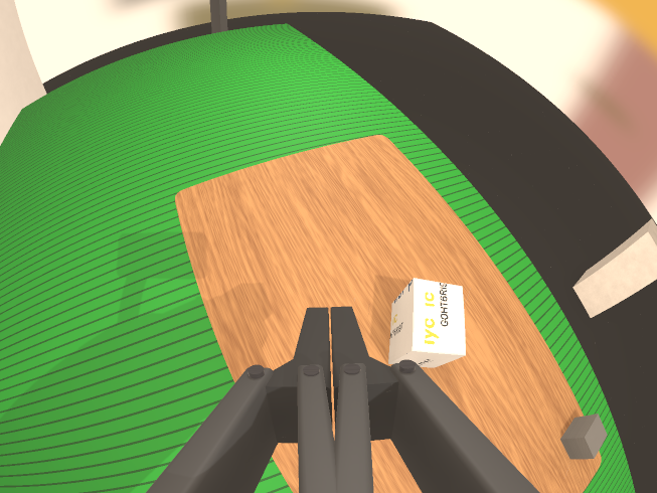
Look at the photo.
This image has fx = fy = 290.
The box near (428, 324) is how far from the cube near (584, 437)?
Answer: I get 24.1 centimeters.
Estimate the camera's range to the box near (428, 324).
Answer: The depth is 20.5 centimeters.
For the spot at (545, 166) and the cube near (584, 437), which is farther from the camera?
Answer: Looks like the spot at (545, 166).
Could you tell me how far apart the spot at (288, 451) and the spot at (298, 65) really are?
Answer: Approximately 65.2 centimeters.
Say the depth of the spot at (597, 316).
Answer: Maybe 119.3 centimeters.
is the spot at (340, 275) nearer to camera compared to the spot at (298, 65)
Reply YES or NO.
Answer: YES
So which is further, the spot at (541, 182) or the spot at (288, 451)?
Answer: The spot at (541, 182) lies farther out.
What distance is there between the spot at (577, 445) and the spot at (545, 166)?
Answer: Around 250.5 centimeters.
